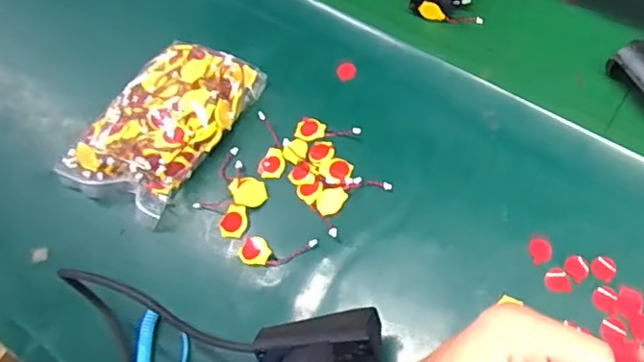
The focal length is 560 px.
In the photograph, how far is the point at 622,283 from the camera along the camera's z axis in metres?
0.360

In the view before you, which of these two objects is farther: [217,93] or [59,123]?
[59,123]

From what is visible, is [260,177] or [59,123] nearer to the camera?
[260,177]

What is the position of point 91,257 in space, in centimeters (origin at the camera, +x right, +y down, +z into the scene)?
(-16.4, 5.4, 47.5)

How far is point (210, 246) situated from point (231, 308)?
0.051 meters

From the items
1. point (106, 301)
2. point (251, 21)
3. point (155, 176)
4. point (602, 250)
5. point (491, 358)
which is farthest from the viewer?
point (251, 21)

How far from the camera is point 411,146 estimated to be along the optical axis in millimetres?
441

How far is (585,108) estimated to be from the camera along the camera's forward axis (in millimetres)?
436

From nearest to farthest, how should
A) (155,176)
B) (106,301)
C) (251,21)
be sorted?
(106,301)
(155,176)
(251,21)

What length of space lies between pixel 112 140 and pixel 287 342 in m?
0.220

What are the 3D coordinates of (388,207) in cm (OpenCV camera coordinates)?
(5.2, 2.0, 42.5)

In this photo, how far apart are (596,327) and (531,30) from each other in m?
0.260

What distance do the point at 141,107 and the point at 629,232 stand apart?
0.381 meters

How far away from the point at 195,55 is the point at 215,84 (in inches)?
1.38

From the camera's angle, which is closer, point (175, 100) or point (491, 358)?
point (491, 358)

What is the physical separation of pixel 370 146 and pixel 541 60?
0.563 feet

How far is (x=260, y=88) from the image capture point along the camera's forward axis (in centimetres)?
49.7

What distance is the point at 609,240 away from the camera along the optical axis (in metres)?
0.373

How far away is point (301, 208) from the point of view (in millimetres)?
440

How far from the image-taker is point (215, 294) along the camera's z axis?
42.7 centimetres

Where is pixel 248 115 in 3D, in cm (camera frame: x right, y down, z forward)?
(-5.7, -5.6, 48.6)

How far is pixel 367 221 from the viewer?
0.425 m

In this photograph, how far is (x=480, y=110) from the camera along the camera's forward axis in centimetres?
44.1
